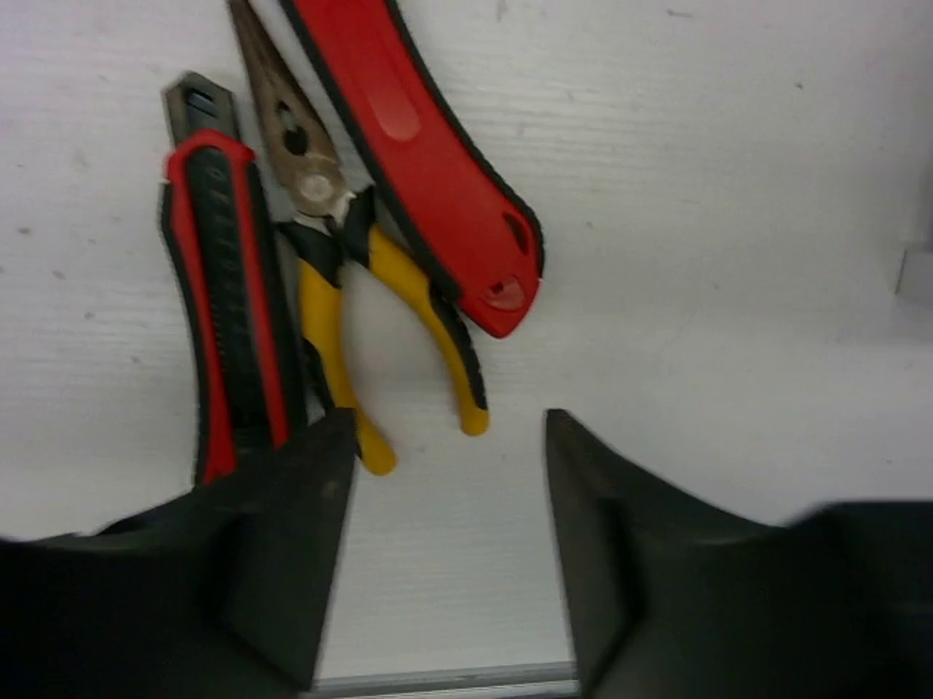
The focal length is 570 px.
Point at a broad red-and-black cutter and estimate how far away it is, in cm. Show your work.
Position in the image: (423, 160)
Endpoints: (374, 180), (461, 125)
Apparent span = sqrt((461 - 374)**2 + (180 - 125)**2) = 103 px
Real span ~ 3.2 cm
Depth = focal length * real span / apparent span = 570 * 3.2 / 103 = 17.7 cm
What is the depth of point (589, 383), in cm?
22.5
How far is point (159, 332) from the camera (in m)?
0.195
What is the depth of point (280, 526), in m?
0.093
